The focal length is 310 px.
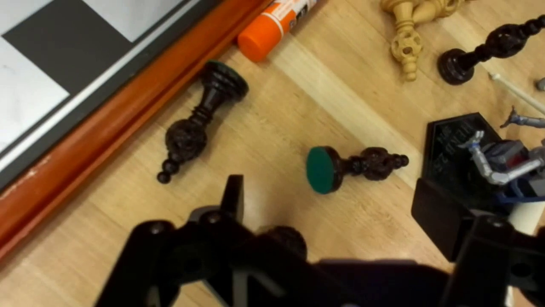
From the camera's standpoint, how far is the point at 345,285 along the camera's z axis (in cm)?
7.7

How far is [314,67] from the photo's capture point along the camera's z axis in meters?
0.210

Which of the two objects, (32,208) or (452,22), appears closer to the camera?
(32,208)

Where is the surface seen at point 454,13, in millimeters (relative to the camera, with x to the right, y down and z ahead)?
(148, -115, 256)

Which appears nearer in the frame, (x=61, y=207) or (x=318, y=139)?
(x=61, y=207)

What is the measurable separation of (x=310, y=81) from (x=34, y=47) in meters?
0.150

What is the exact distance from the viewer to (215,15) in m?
0.180

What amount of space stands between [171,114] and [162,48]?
36mm

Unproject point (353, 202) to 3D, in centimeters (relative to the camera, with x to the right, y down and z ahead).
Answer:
(5.1, 3.1, 20.0)

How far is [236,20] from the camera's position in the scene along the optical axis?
186 millimetres

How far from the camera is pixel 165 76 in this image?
0.545ft

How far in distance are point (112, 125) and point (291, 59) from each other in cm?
11.6

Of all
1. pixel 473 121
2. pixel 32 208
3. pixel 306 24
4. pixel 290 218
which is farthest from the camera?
pixel 473 121

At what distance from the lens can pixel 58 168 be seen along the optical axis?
0.472ft

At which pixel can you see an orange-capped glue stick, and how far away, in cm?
(272, 30), 18.5 cm

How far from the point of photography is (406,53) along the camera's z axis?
8.74 inches

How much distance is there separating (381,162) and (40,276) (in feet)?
0.616

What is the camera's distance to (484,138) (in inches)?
9.16
